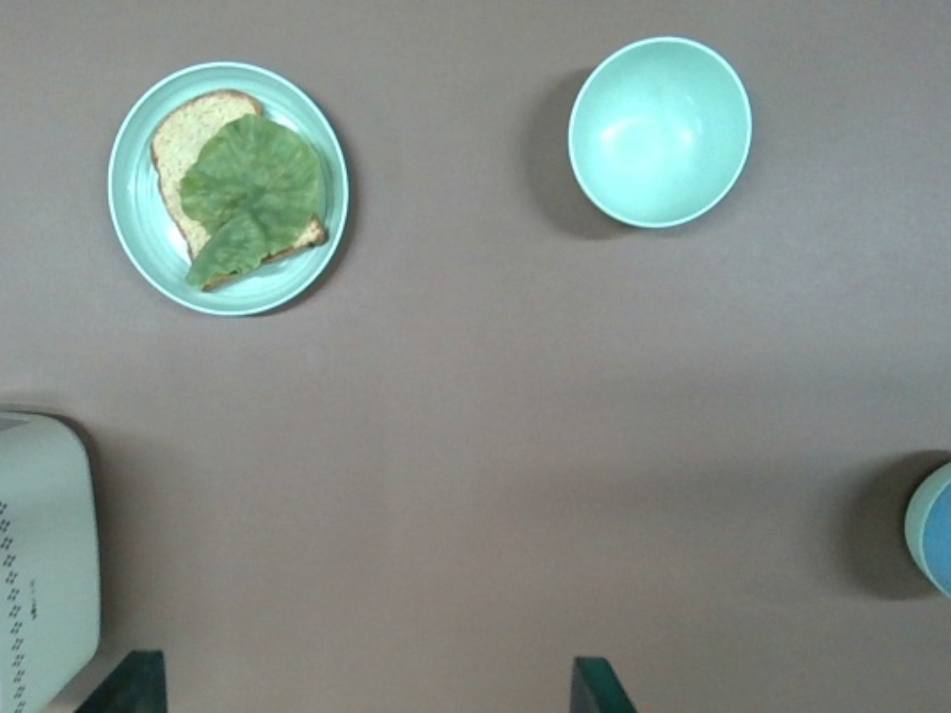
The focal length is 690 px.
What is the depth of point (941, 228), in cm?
56.3
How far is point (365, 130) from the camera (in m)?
0.57
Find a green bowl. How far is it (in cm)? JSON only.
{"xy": [662, 114], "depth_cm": 54.5}
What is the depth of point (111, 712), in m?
0.12
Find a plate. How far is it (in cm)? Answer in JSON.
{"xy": [151, 240], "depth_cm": 57.8}
